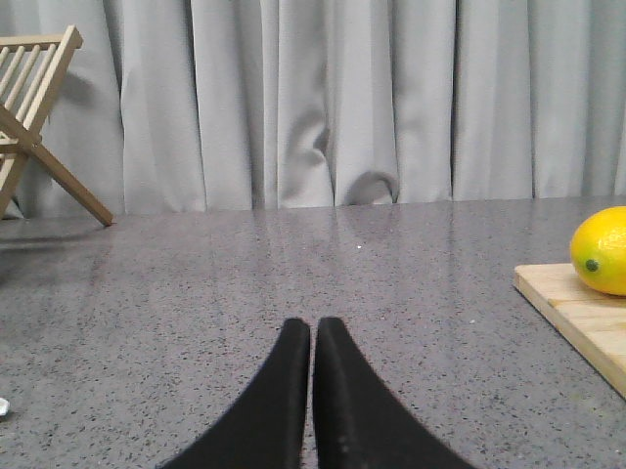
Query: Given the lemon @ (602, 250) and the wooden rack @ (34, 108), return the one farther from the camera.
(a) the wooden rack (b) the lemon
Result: a
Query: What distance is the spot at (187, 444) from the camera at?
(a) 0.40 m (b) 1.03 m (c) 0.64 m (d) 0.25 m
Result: d
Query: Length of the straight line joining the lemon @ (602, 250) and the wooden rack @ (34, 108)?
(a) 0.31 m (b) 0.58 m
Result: b
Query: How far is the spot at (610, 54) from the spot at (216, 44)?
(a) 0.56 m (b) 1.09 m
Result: a
